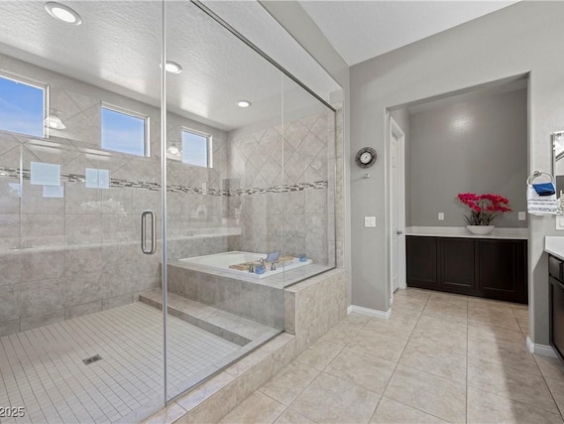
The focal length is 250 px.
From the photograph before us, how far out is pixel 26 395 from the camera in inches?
61.0

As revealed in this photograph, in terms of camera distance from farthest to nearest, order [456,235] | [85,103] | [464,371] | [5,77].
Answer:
[456,235], [85,103], [5,77], [464,371]

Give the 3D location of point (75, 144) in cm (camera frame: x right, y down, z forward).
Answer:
(-209, -68, 257)

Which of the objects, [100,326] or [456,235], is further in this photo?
[456,235]

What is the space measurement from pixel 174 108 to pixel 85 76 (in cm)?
145

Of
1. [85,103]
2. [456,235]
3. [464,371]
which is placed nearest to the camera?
[464,371]

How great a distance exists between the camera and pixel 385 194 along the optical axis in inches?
109

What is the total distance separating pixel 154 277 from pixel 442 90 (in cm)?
324

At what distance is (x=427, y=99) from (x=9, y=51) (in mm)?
3786

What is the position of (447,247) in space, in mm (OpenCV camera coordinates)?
(2428, 525, 3627)

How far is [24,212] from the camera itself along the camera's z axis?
2.38 meters

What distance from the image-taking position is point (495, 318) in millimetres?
2722

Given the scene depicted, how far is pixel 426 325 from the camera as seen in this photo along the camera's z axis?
2.57 metres

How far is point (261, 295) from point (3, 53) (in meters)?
2.92

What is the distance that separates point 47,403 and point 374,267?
2834mm

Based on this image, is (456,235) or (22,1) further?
(456,235)

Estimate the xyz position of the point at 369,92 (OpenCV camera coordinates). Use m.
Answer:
(1.02, -1.38, 2.89)

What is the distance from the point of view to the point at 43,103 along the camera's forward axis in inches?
94.9

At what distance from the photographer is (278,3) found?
79.9 inches

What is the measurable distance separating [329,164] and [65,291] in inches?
122

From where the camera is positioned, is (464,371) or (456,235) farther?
(456,235)

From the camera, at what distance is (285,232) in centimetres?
273

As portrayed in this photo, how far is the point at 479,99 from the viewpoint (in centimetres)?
384
